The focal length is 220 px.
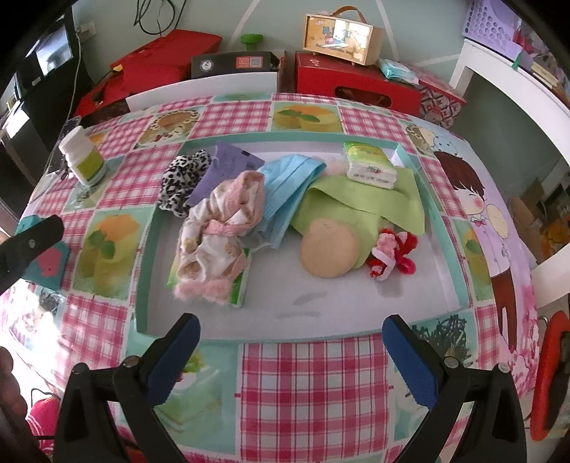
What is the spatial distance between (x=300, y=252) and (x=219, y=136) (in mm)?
181

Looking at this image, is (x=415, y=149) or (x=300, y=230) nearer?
(x=300, y=230)

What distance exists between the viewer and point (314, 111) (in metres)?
0.327

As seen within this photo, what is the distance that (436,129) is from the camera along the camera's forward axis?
0.346 meters

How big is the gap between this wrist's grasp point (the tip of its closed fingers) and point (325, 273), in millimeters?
60

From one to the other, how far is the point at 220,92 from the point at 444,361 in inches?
22.11

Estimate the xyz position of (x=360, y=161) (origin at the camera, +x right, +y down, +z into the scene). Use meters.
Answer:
(0.064, -0.080, 0.178)

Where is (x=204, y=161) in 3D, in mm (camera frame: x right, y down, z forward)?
(-91, -96, 209)

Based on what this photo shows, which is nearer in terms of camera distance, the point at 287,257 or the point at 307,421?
the point at 307,421

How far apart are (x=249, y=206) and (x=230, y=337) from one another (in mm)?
106

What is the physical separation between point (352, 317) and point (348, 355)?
0.108ft

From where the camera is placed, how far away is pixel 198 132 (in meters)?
0.292

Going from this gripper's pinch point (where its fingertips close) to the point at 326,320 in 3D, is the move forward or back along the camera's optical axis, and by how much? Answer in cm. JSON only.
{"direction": "forward", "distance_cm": 4.5}

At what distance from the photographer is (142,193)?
0.768 feet

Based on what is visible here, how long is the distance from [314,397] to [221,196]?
172 mm

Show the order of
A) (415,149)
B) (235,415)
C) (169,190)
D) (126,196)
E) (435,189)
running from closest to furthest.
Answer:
(235,415)
(169,190)
(126,196)
(435,189)
(415,149)

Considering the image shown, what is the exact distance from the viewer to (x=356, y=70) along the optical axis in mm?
398

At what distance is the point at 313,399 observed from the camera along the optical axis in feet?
0.473

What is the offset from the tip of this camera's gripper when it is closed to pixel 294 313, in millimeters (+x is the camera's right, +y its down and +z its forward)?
(3, 15, 47)

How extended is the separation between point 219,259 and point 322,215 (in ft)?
0.317

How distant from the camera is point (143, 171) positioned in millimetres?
254

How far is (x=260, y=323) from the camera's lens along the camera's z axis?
17.1cm

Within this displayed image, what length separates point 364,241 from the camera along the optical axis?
18.3 cm

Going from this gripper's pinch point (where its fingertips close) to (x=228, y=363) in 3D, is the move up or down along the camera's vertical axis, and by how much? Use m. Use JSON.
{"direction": "down", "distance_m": 0.055}

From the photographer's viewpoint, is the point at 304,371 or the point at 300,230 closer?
the point at 304,371

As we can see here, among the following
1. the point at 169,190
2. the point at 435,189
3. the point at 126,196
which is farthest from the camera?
the point at 435,189

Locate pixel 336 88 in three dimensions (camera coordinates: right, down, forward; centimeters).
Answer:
(11.3, -38.9, 40.7)
